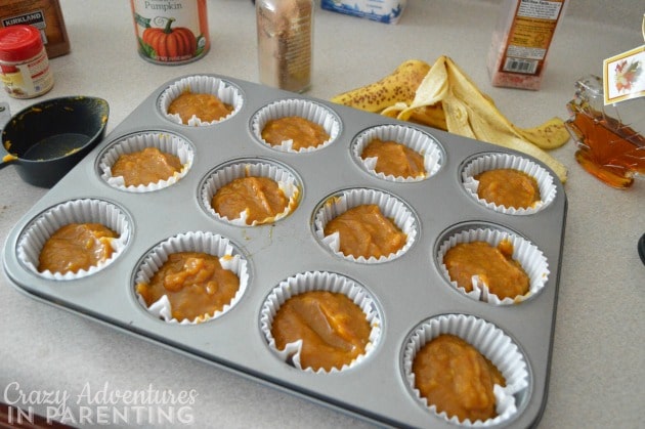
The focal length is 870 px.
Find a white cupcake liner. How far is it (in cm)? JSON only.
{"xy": [318, 285], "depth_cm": 51.5}
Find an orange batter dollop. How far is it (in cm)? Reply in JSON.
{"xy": [191, 285], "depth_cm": 51.2}
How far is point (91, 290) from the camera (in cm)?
49.2
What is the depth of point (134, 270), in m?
0.506
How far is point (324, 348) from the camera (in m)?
0.484
